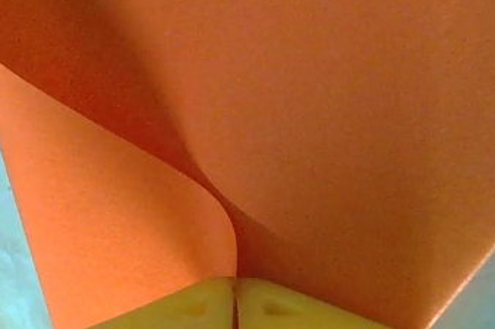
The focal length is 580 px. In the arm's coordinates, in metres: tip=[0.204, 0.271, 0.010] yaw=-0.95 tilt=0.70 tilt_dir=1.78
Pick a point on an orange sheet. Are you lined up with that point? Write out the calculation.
Orange sheet: at (300, 43)
Going straight down, the gripper lands at: (239, 305)
Error right in the image ≈ 0.011 m
Error up in the image ≈ 0.044 m
Image right, in the arm's axes = (cos(yaw), sin(yaw)) = (cos(-0.95), sin(-0.95)) = (0.582, -0.813)
Image up, in the arm's axes = (-sin(yaw), cos(yaw)) = (0.813, 0.582)
Move = error right × image right + error up × image up = 0.011 × (0.582, -0.813) + 0.044 × (0.813, 0.582) = (0.042, 0.017) m
New position = tip + move = (0.204, 0.271) + (0.042, 0.017) = (0.246, 0.288) m
Distance to move = √(0.042² + 0.017²) = 0.045 m
Lined up (within 0.02 m)? 0.045 ≥ 0.02, so no
